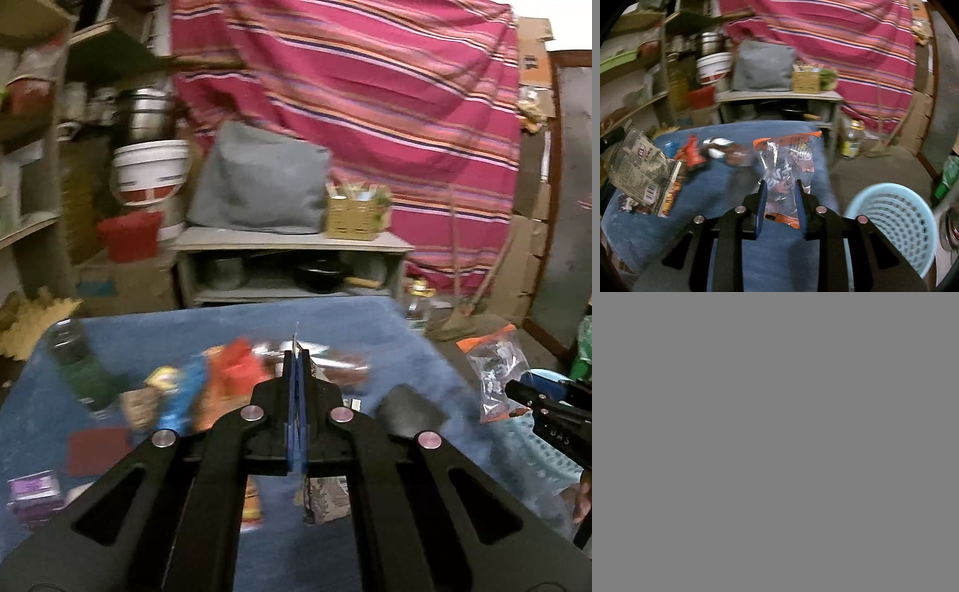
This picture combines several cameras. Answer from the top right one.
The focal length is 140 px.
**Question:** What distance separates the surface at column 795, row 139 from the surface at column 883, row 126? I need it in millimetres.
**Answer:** 1431 mm.

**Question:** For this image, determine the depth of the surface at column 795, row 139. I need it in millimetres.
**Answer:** 148 mm.

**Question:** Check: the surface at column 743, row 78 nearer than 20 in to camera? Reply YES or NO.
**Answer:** NO.

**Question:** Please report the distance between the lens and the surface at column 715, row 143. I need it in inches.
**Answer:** 13.0 in.

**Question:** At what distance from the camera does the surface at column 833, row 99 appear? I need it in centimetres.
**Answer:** 70.6 cm.

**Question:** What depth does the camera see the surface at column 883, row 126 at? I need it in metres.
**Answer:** 1.111 m.

